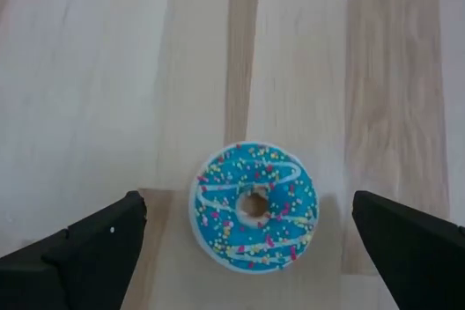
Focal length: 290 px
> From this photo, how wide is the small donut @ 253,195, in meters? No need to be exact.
0.05m.
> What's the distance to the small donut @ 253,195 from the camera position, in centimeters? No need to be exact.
11cm.
